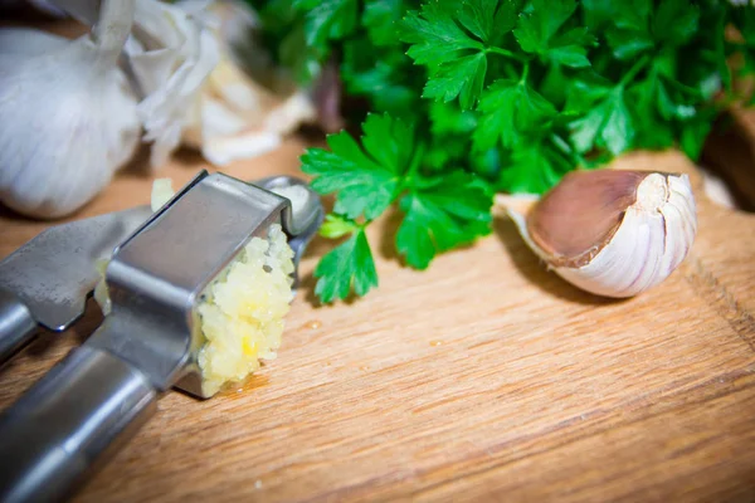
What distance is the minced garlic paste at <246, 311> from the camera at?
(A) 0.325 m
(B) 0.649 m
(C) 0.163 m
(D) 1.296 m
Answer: C
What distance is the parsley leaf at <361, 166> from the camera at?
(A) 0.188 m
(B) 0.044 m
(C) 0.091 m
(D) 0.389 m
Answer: A
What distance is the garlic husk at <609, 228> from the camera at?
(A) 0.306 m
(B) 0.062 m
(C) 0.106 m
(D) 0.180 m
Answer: D
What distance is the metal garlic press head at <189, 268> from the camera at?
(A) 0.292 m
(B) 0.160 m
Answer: B
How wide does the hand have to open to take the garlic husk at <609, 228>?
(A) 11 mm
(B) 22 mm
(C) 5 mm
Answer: B
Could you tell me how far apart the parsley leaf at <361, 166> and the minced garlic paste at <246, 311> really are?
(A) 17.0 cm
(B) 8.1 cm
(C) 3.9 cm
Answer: C
